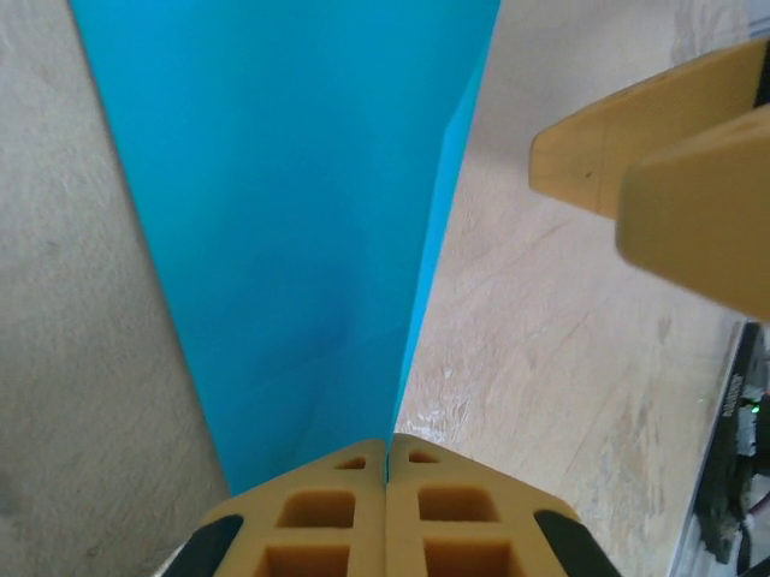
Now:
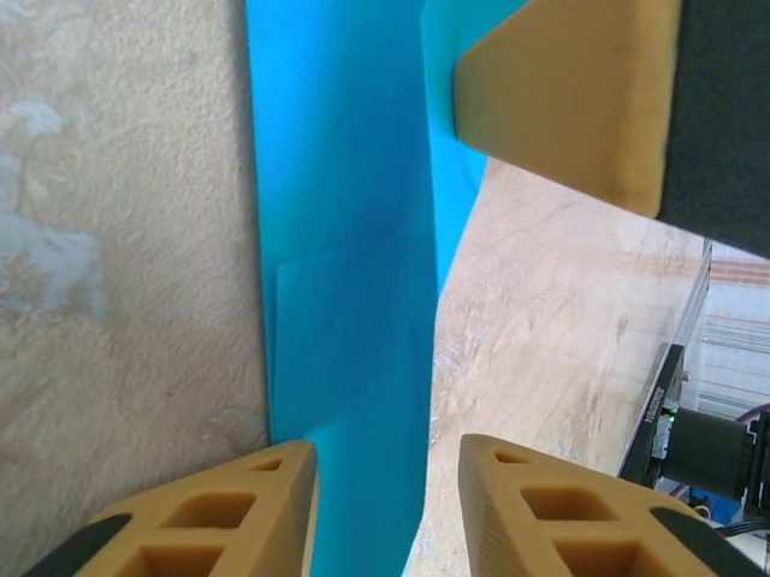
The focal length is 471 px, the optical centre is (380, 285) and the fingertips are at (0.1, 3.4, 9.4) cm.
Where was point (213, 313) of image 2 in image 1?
[126, 467]
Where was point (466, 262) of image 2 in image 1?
[427, 328]
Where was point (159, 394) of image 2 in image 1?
[79, 558]
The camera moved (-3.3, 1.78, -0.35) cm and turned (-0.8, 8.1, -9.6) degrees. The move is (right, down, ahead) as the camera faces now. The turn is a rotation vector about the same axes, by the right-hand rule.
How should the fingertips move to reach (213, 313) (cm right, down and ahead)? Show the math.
Match in image 1: (126, 467)
Lens distortion: small
Corrected for the turn = (126, 467) rotated by (0.8, -8.1, 9.6) degrees = (4, 422)
Shift in x = 4 - 213 = -209 px
Pixels from centre = 4 - 380 = -376 px
Depth = (focal length * move right - pixels from centre * move ahead) / shift = (471 * (-3.3) - (-376) * (-0.35)) / (-209) = (-1554.3 - 131.6) / (-209) = -1685.9 / (-209) = 8.1 cm
Right of the camera = (x - centre x) * depth / focal length = (213 - 380) * 8.1 / 471 = -2.9 cm
Down from the camera = (y - centre y) * depth / focal length = (313 - 285) * 8.1 / 471 = 0.5 cm
From the fingertips = (right, down, depth) - fingertips = (-2.9, 0.5, 8.1) - (0.1, 3.4, 9.4) = (-3.0, -2.9, -1.3) cm
Between the fingers? no
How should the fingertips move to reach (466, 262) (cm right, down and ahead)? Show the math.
Match in image 1: (427, 328)
Lens distortion: small
Corrected for the turn = (427, 328) rotated by (0.8, -8.1, 9.6) degrees = (353, 323)
Shift in x = 353 - 466 = -113 px
Pixels from centre = 353 - 380 = -27 px
Depth = (focal length * move right - pixels from centre * move ahead) / shift = (471 * (-3.3) - (-27) * (-0.35)) / (-113) = (-1554.3 - 9.45) / (-113) = -1563.75 / (-113) = 13.8 cm
Right of the camera = (x - centre x) * depth / focal length = (466 - 380) * 13.8 / 471 = 2.5 cm
Down from the camera = (y - centre y) * depth / focal length = (262 - 285) * 13.8 / 471 = -0.7 cm
From the fingertips = (right, down, depth) - fingertips = (2.5, -0.7, 13.8) - (0.1, 3.4, 9.4) = (2.4, -4.1, 4.4) cm
Between the fingers? no
